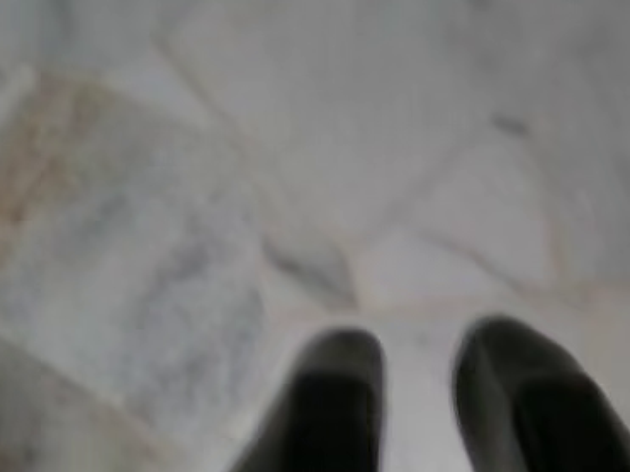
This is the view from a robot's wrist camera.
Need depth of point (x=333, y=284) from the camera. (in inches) ~29.0 inches
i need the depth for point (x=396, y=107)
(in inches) ~28.6 inches
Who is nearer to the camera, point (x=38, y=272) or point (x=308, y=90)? point (x=308, y=90)
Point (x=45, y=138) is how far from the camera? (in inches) ~35.0 inches
